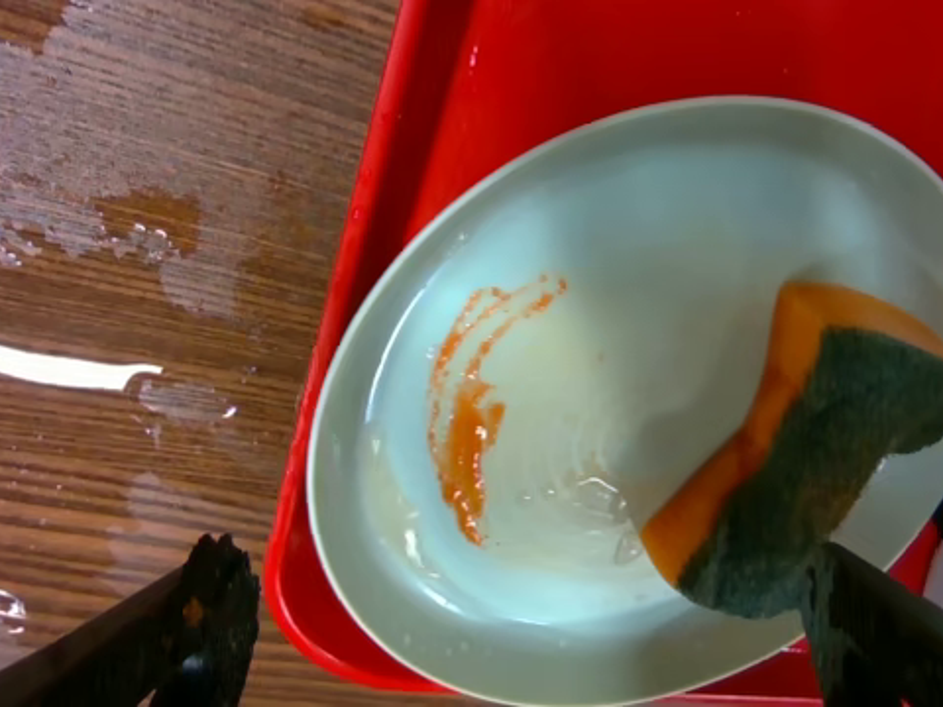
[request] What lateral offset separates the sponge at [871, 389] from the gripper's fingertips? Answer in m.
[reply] 0.083m right
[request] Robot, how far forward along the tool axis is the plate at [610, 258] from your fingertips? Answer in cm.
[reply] 8.2cm
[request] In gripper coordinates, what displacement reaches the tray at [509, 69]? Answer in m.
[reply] 0.004m left / 0.067m up / 0.078m forward
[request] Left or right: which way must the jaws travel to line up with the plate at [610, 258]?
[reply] right
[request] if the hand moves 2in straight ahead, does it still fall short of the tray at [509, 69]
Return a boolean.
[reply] true
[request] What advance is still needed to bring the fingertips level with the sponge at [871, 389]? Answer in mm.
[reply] 63mm
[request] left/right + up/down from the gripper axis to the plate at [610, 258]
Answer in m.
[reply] 0.020m right / 0.024m up
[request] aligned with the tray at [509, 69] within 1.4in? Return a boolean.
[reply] false
